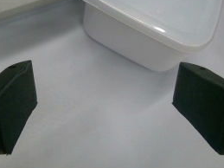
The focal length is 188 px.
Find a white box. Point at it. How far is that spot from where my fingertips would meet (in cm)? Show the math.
Where the fingertips would meet: pixel (100, 69), depth ≈ 10.8 cm
White box: pixel (155, 17), depth ≈ 16.0 cm
Ahead = object depth - fingertip depth = 16.0 - 10.8 = 5.2 cm
Right of the fingertips ≈ 4.9 cm
Down from the fingertips ≈ -4.6 cm
Straight-line distance = √(ahead² + right² + down²) = √(5.2² + 4.9² + (-4.6)²) = 8.5 cm
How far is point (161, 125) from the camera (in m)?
0.189
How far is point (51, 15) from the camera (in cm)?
22.1
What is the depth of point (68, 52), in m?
0.204
